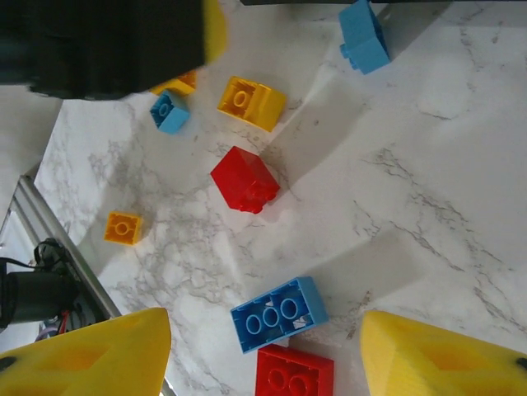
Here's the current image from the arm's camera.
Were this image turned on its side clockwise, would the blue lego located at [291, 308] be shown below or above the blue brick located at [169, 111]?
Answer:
below
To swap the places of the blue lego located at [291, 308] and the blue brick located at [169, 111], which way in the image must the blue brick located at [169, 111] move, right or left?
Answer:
right
